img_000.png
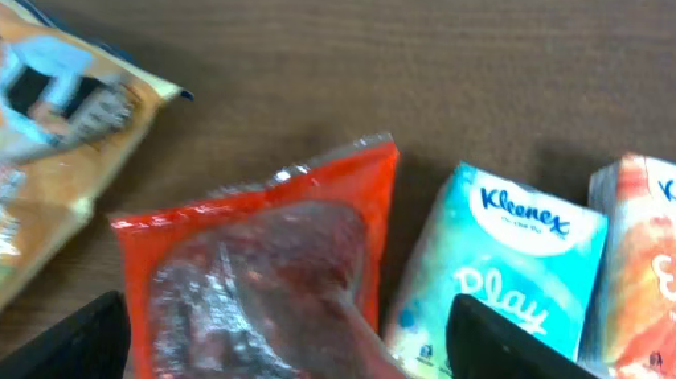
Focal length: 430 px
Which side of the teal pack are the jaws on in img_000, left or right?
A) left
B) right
A)

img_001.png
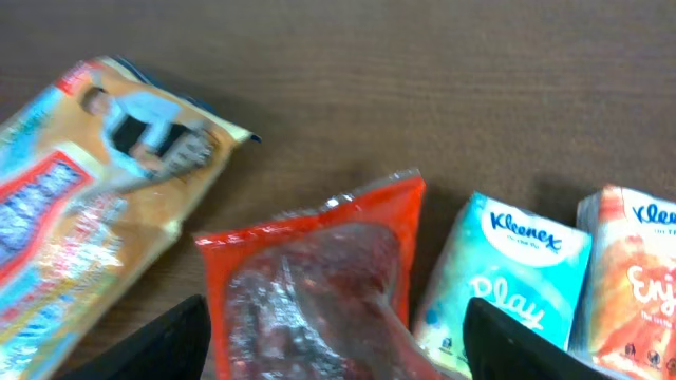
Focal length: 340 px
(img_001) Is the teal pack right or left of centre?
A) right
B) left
A)

